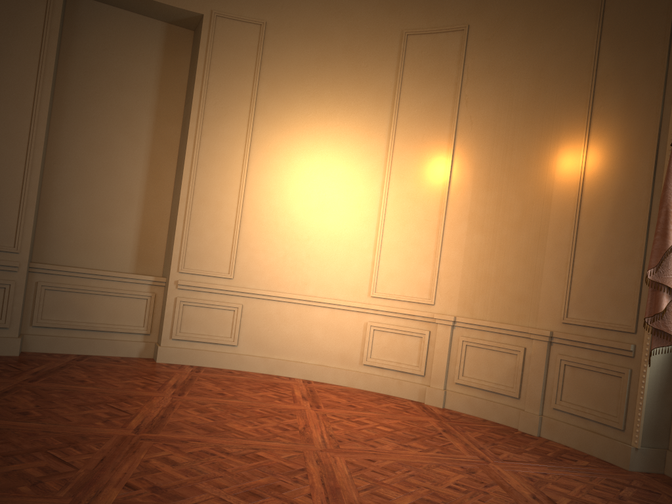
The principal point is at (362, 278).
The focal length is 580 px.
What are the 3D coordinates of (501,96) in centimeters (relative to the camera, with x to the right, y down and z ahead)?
(132, -173, 554)

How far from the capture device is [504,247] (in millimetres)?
5366

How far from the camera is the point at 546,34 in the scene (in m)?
5.28

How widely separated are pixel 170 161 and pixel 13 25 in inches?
75.3

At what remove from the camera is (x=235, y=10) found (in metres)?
6.27

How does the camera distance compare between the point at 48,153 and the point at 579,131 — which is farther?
the point at 48,153

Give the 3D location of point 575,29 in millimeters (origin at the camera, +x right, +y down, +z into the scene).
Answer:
(1852, -2171, 5060)

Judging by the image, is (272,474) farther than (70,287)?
No

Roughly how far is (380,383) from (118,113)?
4.06 metres

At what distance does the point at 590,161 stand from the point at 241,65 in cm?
377

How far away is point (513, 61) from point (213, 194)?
3.32 metres

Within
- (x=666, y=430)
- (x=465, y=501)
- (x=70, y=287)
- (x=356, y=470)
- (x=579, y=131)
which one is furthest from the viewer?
(x=70, y=287)

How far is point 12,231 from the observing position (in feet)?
17.8

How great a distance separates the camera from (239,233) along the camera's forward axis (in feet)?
20.6

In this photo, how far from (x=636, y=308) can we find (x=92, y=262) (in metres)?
5.35

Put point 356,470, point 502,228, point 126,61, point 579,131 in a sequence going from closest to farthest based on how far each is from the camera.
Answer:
point 356,470, point 579,131, point 502,228, point 126,61

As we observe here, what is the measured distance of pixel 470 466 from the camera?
147 inches

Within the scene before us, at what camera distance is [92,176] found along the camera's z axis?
20.5 ft

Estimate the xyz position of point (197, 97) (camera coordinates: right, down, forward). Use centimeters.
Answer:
(-176, -193, 619)

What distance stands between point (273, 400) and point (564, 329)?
2.51m

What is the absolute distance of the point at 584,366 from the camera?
4606 millimetres

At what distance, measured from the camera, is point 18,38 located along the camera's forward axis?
5352mm

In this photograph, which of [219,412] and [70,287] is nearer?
[219,412]
